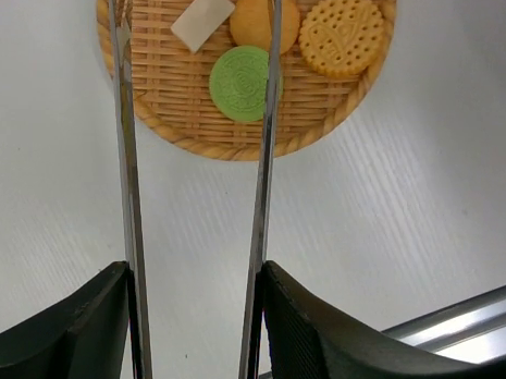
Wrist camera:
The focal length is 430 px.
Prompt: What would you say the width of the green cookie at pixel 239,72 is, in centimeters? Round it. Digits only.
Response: 3

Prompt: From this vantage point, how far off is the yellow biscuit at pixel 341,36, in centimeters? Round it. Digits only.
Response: 24

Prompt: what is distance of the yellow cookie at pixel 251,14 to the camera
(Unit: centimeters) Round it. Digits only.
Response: 26

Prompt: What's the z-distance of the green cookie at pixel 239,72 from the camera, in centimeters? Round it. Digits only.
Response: 26

